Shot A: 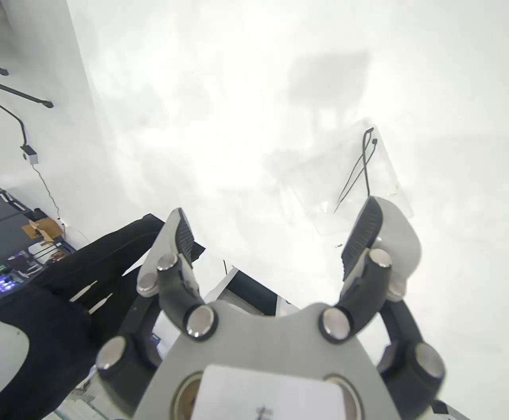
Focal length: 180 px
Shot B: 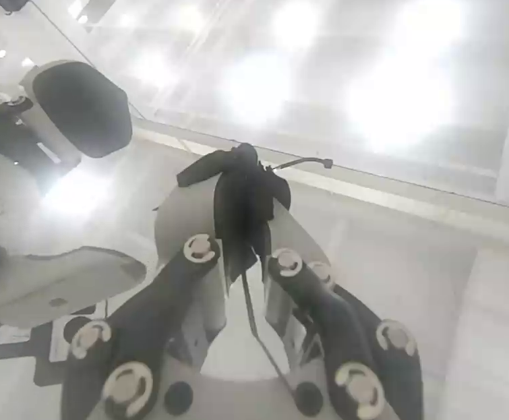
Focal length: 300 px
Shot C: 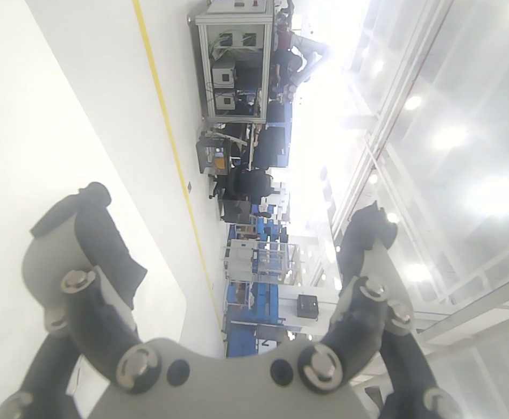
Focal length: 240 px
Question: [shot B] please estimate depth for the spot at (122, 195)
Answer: About 437.5cm

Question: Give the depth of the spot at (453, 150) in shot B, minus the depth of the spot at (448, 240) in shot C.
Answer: -229.8cm

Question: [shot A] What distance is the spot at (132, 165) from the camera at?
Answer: About 34.5cm

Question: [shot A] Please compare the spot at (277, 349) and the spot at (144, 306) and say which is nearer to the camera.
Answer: The spot at (277, 349)

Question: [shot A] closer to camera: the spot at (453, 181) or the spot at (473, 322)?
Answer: The spot at (453, 181)

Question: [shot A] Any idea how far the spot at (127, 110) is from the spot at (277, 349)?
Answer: About 36.7cm

